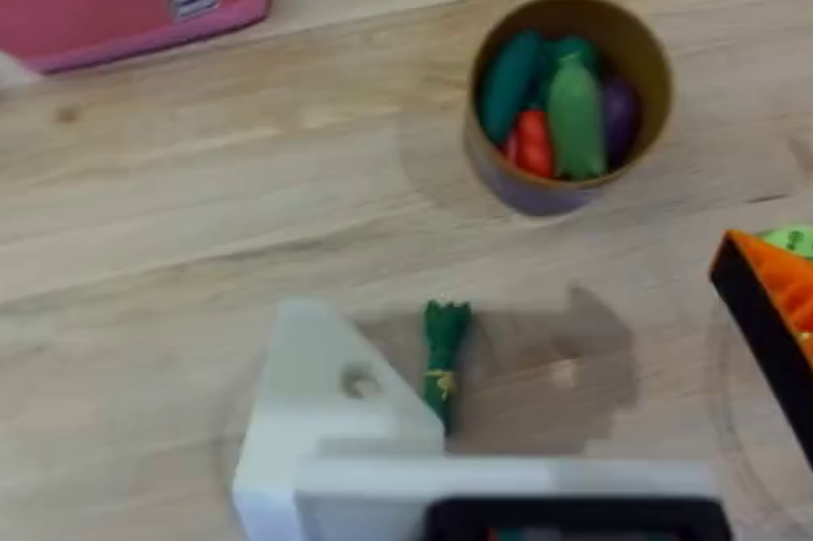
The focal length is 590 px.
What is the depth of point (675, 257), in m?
0.49
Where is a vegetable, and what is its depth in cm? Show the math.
Location: (514, 64)
Edges: (488, 137), (525, 31)
Apparent size = sqrt((525 - 488)^2 + (137 - 31)^2) = 112 px
Real size: about 8.7 cm
Depth = focal length * real size / apparent size = 590 * 8.7 / 112 = 45.8 cm
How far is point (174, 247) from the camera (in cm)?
49.7
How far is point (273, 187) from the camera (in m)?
0.51
